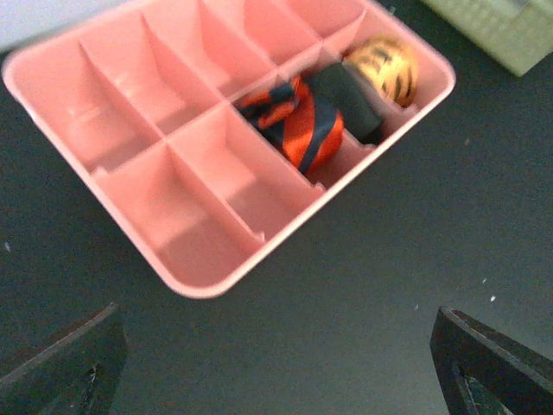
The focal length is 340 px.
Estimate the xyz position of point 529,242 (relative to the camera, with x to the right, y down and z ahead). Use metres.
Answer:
(0.264, 0.034, 0.351)

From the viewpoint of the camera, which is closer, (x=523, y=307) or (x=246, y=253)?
(x=246, y=253)

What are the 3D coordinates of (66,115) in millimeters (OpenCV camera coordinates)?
(-187, -84, 299)

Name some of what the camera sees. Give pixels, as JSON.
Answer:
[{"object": "yellow patterned rolled tie", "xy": [386, 68]}, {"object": "dark rolled tie", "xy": [350, 97]}, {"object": "pink tray", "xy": [200, 203]}]

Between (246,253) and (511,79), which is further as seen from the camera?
(511,79)

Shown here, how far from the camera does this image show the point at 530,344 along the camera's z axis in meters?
0.31

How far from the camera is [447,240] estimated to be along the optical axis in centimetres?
33.8

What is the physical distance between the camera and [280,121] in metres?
0.27

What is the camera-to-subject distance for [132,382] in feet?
0.84

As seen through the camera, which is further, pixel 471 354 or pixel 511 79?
pixel 511 79

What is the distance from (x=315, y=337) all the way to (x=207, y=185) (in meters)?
0.15

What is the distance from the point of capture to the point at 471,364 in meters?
0.08

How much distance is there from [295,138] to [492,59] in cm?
36.7

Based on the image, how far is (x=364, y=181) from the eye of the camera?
0.35m

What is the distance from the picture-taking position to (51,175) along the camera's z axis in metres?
0.31

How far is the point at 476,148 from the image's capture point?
38.9 cm

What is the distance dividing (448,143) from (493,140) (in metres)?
0.06

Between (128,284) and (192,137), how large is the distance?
0.435 feet
